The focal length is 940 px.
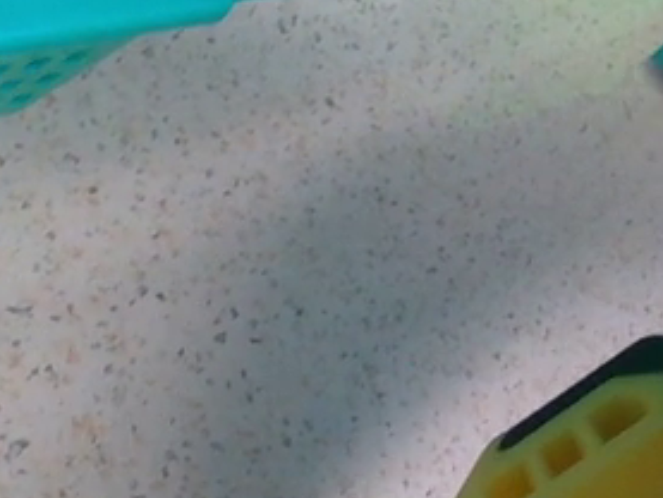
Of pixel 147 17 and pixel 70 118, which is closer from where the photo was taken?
pixel 147 17

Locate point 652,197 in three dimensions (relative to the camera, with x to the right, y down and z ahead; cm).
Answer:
(14.2, -2.1, 45.0)

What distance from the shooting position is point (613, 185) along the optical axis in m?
0.43

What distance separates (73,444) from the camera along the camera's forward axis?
219mm

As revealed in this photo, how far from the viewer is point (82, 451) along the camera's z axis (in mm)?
220

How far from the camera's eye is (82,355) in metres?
0.23

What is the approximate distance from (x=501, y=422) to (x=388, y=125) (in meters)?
0.11

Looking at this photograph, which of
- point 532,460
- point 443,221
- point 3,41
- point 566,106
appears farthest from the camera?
point 566,106

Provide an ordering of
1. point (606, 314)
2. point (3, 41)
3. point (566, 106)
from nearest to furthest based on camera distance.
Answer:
point (3, 41), point (606, 314), point (566, 106)

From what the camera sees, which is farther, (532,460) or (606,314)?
(606,314)

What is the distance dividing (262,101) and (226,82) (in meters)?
0.01

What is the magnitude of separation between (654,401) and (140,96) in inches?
6.93

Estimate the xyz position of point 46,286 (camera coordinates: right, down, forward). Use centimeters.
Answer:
(-7.3, 0.9, 23.4)

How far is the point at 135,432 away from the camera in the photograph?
0.759 feet

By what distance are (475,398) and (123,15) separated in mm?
210

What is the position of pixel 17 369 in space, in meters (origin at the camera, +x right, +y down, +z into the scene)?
(-0.076, 0.029, 0.218)

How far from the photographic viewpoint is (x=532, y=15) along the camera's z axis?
453mm

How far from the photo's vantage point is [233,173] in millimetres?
293

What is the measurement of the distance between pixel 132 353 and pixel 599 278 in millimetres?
221

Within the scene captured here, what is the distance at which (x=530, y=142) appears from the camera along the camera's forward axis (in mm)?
407

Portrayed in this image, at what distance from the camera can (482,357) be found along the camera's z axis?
1.077 ft

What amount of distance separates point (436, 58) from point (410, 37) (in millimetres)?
14

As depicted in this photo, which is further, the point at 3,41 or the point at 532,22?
the point at 532,22
